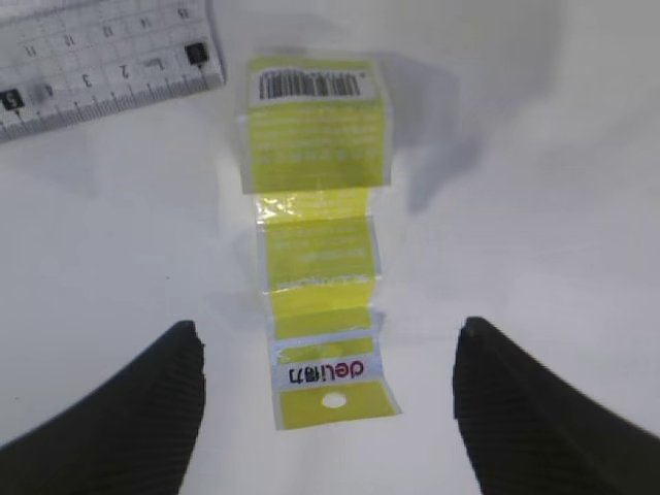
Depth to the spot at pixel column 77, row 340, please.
Around 173 mm.
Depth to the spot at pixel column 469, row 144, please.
Around 161 mm.
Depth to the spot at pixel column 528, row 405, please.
Around 82 mm.
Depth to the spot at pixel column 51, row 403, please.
Around 181 mm.
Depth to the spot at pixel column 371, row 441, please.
Around 205 mm.
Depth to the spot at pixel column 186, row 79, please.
Around 144 mm.
